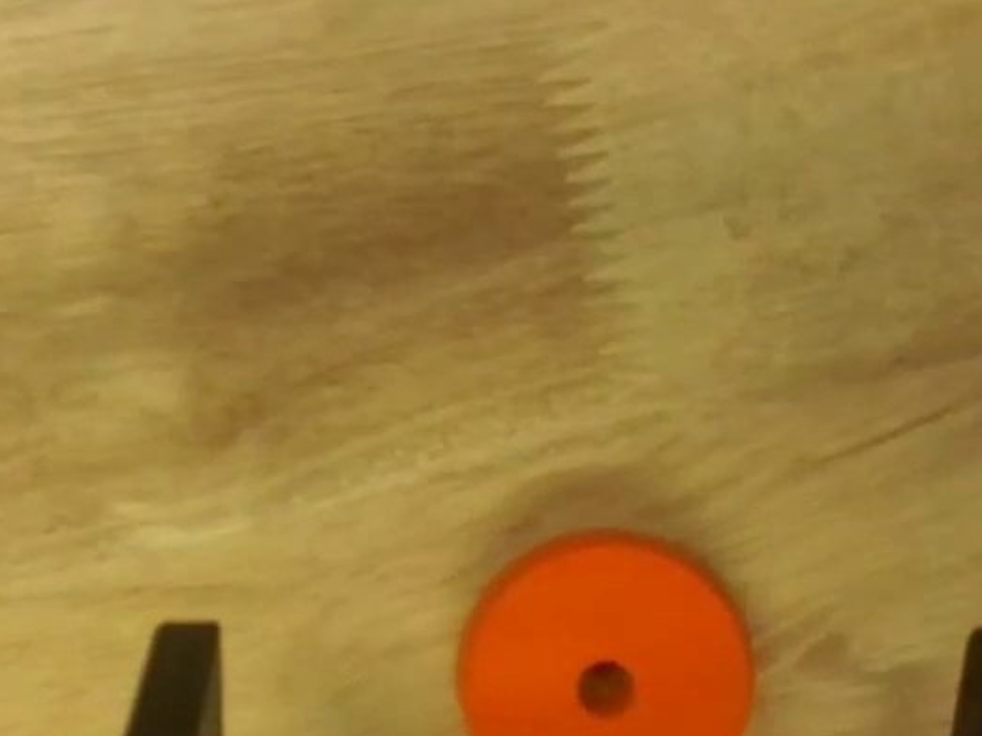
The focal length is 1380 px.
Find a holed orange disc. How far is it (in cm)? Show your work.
Position in the image: (605, 620)
Edge pixels: (457, 675), (755, 675)
Apparent size = 755 - 457 = 298 px
Actual size ≈ 3.7 cm
Distance from the camera = focal length * actual size / apparent size = 1380 * 3.7 / 298 = 17.1 cm
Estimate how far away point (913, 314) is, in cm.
17.3
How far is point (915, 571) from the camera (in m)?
0.177
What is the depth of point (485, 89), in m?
0.174
